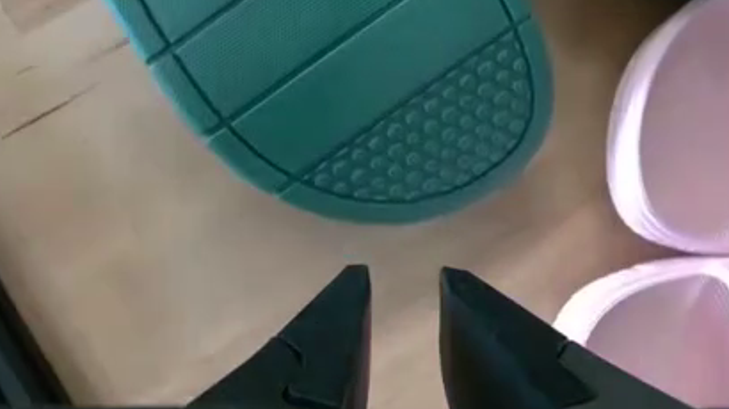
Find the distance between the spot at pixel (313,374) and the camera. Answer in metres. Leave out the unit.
0.065
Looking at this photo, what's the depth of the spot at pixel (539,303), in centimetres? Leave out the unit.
21.1
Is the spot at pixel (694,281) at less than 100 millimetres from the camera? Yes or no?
no
